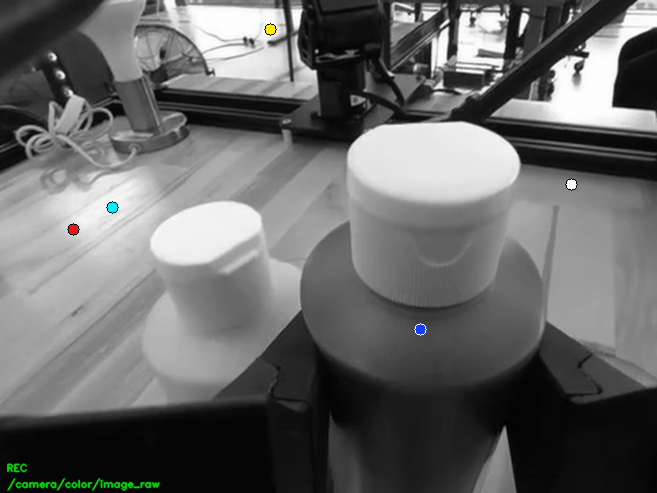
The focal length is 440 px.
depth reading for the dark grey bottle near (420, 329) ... 7.1 cm
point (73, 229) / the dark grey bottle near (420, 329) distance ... 45.6 cm
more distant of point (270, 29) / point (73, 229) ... Point (270, 29)
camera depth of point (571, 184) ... 42.4 cm
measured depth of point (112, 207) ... 47.3 cm
